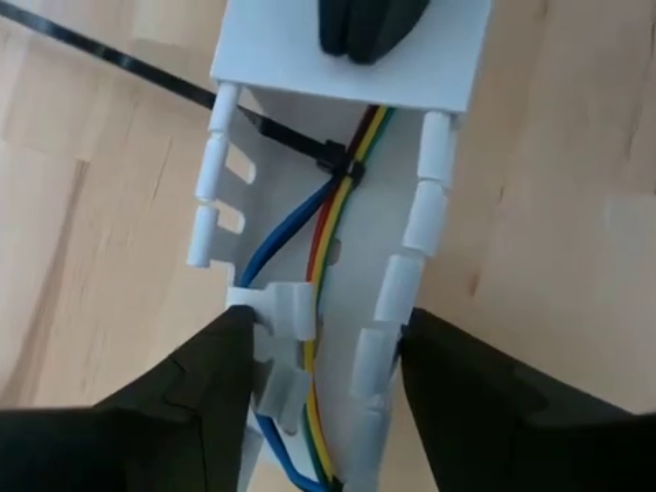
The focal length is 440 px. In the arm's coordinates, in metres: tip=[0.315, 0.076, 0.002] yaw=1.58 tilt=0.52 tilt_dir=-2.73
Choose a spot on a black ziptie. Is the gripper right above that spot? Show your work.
Black ziptie: at (339, 161)
Where the gripper would land: (333, 326)
Gap right in the picture: about 0.003 m
Gap up in the picture: about 0.040 m
Picture right, in the arm's axes = (cos(yaw), sin(yaw)) = (cos(1.58), sin(1.58)) = (-0.009, 1.000)
Picture up, in the arm's axes = (-sin(yaw), cos(yaw)) = (-1.000, -0.009)
Move = gap right * picture right + gap up * picture up = 0.003 * (-0.009, 1.000) + 0.040 * (-1.000, -0.009) = (-0.040, 0.003) m
New position = tip + move = (0.315, 0.076) + (-0.040, 0.003) = (0.275, 0.079) m
Distance to move = sqrt((-0.040)^2 + 0.003^2) = 0.040 m
Lined up (within 0.02 m)? 0.040 >= 0.02, so no
